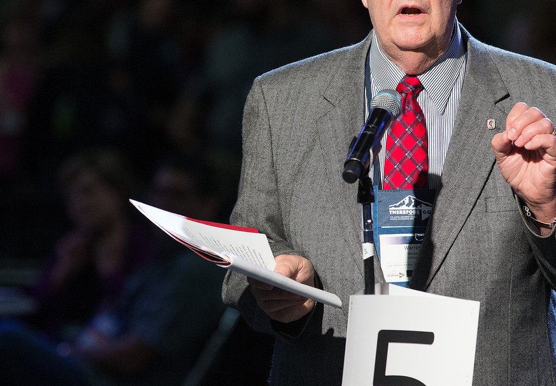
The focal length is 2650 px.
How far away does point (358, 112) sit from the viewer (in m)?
4.52

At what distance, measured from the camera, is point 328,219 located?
4.39 m

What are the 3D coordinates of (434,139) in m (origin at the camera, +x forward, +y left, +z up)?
(4.45, -0.26, 0.09)

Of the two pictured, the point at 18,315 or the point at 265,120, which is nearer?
the point at 265,120

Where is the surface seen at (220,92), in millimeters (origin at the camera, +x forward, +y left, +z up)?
(15131, 331, 573)

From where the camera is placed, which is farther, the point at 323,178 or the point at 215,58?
the point at 215,58

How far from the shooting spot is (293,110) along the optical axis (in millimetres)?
4598

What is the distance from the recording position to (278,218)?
15.1 feet

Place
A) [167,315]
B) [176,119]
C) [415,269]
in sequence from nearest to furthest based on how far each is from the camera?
[415,269]
[167,315]
[176,119]

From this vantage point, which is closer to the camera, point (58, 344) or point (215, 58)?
point (58, 344)

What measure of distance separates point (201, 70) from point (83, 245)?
229 inches

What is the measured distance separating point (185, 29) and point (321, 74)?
41.1ft

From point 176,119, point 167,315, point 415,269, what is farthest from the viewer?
point 176,119

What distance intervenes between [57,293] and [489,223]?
7.06m

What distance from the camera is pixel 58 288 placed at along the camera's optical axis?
11189 mm

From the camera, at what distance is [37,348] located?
946 centimetres

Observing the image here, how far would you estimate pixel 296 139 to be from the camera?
455cm

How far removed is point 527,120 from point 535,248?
295 millimetres

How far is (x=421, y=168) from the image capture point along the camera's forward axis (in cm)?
438

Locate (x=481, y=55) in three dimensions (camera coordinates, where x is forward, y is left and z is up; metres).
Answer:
(4.53, -0.35, 0.23)

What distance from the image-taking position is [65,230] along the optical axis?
14516 mm

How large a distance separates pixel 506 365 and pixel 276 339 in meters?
0.40

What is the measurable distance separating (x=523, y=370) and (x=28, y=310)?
6103 mm
